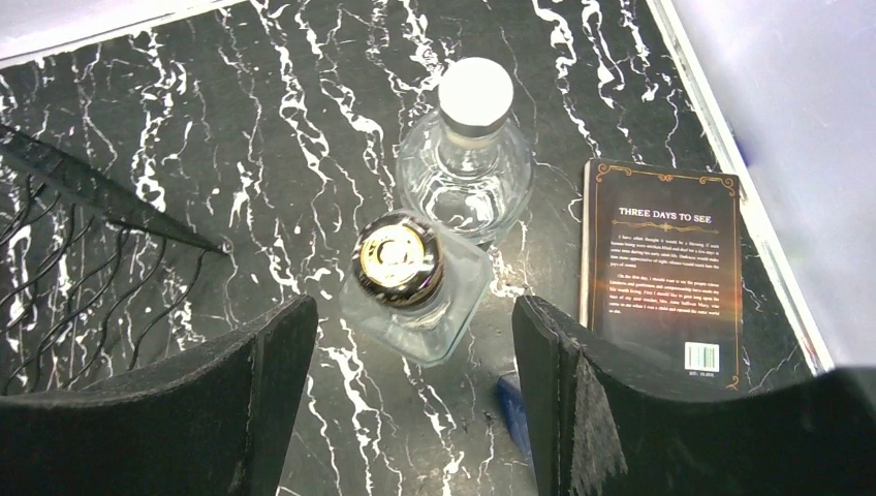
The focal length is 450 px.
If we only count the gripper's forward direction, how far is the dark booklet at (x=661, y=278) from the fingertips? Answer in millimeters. 155 mm
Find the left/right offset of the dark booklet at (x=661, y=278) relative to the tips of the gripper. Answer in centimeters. 21.0 cm right
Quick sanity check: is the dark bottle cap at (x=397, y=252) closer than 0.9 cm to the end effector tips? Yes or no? no
